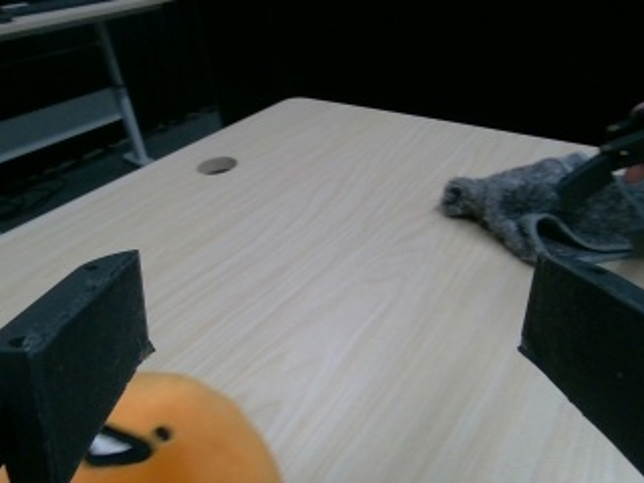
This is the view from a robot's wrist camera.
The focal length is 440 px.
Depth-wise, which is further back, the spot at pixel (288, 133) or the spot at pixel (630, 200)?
spot at pixel (288, 133)
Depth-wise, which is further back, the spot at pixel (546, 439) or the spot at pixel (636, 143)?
spot at pixel (636, 143)
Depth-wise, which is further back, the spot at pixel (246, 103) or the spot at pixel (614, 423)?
spot at pixel (246, 103)
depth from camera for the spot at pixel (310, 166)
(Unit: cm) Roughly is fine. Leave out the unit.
51
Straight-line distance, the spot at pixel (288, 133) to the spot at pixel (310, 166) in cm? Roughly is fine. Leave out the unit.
11
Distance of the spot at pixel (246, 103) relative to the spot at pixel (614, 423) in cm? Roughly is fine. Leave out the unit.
158
